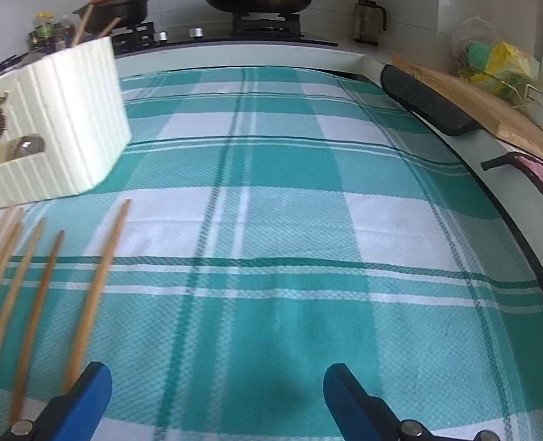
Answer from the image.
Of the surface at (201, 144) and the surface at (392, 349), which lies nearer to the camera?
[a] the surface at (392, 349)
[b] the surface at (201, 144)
a
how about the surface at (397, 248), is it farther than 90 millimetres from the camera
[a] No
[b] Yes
b
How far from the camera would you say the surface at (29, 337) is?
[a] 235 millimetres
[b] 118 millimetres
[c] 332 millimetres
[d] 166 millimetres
b
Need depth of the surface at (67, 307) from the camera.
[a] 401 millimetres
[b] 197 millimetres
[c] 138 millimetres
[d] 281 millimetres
c
